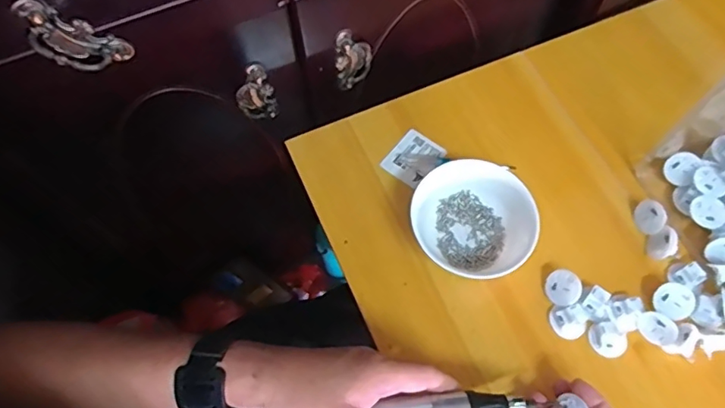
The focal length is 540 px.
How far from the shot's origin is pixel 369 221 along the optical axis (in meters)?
0.540

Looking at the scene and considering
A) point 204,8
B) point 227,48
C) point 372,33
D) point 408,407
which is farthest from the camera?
point 372,33

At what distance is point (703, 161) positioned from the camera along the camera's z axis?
523mm

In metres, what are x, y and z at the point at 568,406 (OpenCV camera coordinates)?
(0.163, 0.160, 0.424)

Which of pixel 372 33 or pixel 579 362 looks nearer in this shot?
pixel 579 362

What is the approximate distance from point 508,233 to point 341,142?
196mm

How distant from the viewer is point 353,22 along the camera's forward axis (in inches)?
21.51

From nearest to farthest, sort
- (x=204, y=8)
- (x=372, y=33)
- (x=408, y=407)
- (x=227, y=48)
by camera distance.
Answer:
1. (x=408, y=407)
2. (x=204, y=8)
3. (x=227, y=48)
4. (x=372, y=33)

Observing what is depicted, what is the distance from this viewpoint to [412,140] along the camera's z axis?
57.8cm

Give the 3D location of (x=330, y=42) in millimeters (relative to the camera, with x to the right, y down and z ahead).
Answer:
(-33, -168, 560)

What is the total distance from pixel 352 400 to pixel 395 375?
37 millimetres

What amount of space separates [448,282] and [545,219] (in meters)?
0.119

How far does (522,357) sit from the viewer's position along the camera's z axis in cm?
48.3

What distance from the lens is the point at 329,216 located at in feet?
1.760

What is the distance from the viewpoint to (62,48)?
40.3cm

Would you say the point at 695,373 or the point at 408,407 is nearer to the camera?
the point at 408,407

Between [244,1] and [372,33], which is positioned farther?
[372,33]

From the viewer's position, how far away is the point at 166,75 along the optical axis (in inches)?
19.11

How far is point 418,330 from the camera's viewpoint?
49.0cm

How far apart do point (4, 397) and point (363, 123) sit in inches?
15.41

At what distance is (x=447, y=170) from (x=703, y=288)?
0.255m

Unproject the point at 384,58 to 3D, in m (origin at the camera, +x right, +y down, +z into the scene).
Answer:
(0.025, -0.169, 0.627)

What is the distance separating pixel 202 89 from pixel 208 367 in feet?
0.921
